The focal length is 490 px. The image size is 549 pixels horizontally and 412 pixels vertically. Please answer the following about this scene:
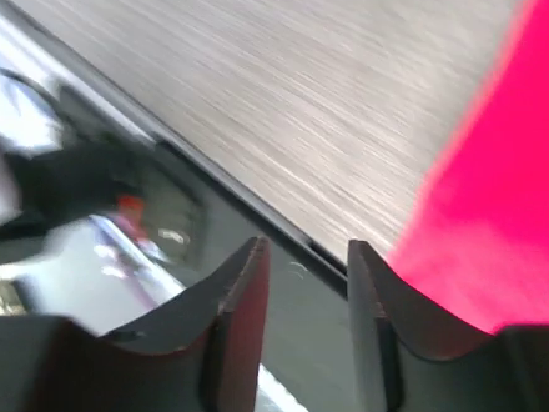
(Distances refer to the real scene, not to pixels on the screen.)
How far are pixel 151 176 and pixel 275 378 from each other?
166mm

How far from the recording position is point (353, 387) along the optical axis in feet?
0.946

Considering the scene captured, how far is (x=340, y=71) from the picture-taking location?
0.220 m

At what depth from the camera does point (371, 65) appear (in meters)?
0.207

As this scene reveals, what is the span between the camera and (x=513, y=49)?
0.531ft

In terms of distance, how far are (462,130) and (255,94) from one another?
118 millimetres

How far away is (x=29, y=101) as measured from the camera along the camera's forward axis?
0.465 meters

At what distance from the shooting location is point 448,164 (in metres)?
0.194

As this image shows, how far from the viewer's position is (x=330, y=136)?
9.34 inches

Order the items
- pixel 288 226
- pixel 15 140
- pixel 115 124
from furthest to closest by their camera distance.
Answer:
pixel 15 140
pixel 115 124
pixel 288 226

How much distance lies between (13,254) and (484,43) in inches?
11.69

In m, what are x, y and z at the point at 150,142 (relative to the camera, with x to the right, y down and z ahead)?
(-0.086, -0.044, 0.348)

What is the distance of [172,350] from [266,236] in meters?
0.236

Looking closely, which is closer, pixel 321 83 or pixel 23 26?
pixel 321 83

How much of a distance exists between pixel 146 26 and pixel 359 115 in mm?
166

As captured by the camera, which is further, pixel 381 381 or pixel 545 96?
pixel 545 96

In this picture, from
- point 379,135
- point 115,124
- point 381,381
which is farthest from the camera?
point 115,124

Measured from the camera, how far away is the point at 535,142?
165 mm

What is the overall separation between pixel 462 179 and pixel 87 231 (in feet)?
1.268

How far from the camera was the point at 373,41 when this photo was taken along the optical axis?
0.663 feet

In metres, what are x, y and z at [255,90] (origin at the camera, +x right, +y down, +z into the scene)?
(-0.010, -0.062, 0.263)

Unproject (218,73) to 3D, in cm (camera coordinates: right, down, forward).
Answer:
(-3.1, -7.5, 27.8)

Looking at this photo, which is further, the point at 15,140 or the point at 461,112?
the point at 15,140
